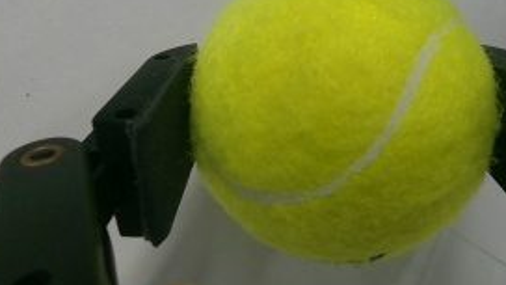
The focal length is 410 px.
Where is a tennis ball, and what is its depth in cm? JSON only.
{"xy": [345, 120], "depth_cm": 7.6}
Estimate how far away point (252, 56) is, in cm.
8.1
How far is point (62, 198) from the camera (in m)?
0.063
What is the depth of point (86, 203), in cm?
6.2
